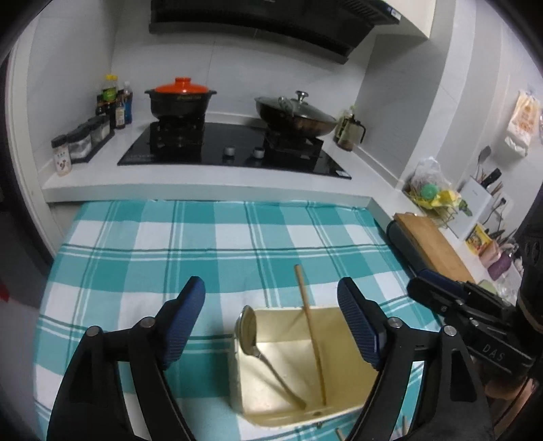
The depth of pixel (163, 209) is 17.4 inches.
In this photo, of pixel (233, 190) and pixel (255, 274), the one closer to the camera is pixel (255, 274).
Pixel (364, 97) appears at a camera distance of 34.2 inches.
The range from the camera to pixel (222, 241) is 16.5 inches.
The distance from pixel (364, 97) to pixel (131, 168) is 42.9 inches.
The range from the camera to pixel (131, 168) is 17.8 inches.
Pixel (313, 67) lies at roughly 30.9 inches from the camera.
